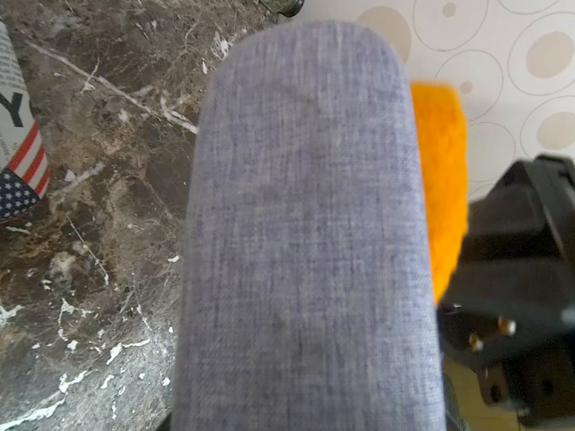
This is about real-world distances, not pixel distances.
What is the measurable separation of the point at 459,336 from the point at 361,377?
10.3 cm

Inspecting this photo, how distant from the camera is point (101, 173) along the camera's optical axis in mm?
233

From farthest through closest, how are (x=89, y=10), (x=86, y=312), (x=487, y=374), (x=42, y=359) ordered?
(x=89, y=10) > (x=86, y=312) > (x=42, y=359) > (x=487, y=374)

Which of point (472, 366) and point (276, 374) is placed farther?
point (472, 366)

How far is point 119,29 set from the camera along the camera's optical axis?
10.56 inches

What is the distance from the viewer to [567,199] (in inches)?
5.20

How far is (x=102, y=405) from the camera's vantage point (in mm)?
203

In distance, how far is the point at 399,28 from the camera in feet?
1.76

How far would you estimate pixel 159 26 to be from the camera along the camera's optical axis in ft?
0.99

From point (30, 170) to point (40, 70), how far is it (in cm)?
7.7

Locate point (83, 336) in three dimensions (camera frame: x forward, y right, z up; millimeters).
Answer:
(203, -120, -68)

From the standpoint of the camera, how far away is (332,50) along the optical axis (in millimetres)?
87

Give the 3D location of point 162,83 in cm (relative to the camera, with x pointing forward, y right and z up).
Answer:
(29.2, -10.3, 10.2)

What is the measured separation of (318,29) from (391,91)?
2.6 cm

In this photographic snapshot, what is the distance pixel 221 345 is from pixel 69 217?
184 mm

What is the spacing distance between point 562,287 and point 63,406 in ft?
0.80

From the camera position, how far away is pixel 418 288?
0.231 ft

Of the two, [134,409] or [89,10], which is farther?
[89,10]

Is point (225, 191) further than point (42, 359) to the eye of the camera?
No

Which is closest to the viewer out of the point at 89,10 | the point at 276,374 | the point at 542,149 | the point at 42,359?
the point at 276,374

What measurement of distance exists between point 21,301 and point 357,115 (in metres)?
0.20

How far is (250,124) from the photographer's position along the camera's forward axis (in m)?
0.08

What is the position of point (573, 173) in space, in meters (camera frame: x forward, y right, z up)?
(0.141, 0.125, 0.017)
